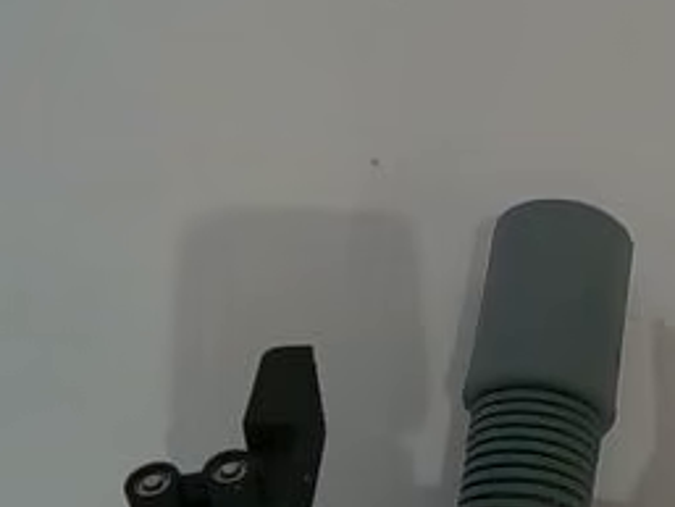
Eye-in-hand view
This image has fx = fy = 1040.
pixel (219,114) distance from viewpoint: 22.1 cm
pixel (479,6) depth estimate: 22.6 cm
depth reading for pixel (361,382): 18.9 cm
pixel (303,432) depth from viewpoint: 16.2 cm
nearer to lens (pixel (274,306) / pixel (379,22)): pixel (274,306)
direct distance pixel (479,6)–pixel (219,114): 6.1 cm
Euclidean distance pixel (303,432) to pixel (379,22): 10.3 cm
